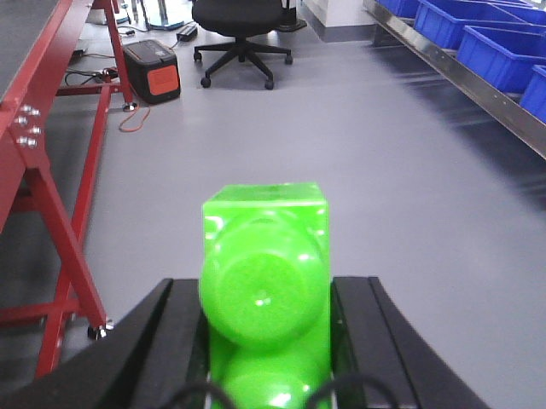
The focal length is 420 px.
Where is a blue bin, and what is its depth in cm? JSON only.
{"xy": [503, 55], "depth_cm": 172.3}
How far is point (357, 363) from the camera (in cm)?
7.9
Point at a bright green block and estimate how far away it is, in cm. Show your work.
Position in the image: (264, 285)
Edge pixels: (200, 296), (328, 296)
Apparent span = 328 - 200 = 128 px
Physical span: about 2.8 cm
Distance from the camera = focal length * physical span / apparent span = 420 * 2.8 / 128 = 9.2 cm
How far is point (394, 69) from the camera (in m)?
2.726
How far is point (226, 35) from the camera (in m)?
2.305
